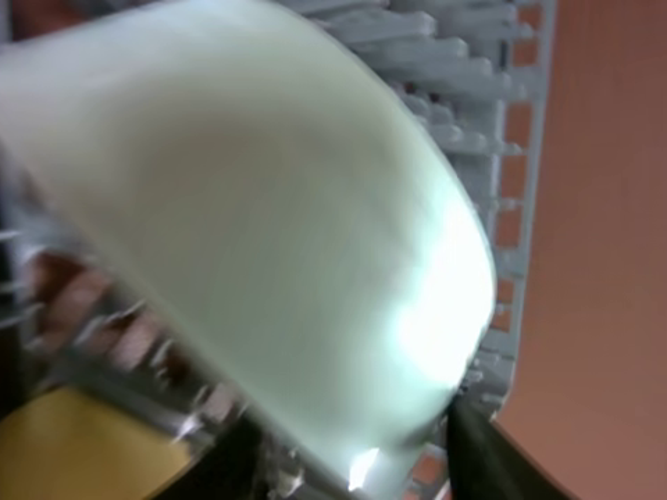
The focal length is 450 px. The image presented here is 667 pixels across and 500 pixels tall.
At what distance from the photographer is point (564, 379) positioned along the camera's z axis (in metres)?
0.545

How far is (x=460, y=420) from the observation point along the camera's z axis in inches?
3.09

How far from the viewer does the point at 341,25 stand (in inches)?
10.50

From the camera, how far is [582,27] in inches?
20.12

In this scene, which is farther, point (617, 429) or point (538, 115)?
point (617, 429)

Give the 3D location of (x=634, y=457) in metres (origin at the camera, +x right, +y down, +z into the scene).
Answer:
(0.357, 0.247, 0.508)

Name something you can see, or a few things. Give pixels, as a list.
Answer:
- glossy white bowl (243, 238)

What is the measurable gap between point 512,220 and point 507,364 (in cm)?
16.7

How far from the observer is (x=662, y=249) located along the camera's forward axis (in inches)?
18.90

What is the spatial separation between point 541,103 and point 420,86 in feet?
0.467

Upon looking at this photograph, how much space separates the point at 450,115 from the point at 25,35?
1.112ft

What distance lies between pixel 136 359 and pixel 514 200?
394 mm

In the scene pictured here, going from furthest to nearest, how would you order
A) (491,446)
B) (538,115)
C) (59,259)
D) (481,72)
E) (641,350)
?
(641,350)
(538,115)
(481,72)
(59,259)
(491,446)

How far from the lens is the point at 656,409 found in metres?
0.492

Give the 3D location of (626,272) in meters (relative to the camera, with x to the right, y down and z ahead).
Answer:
(0.342, 0.027, 0.501)

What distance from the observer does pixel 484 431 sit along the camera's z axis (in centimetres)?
7.2

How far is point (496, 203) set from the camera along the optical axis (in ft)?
1.543

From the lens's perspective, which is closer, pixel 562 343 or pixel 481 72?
pixel 481 72
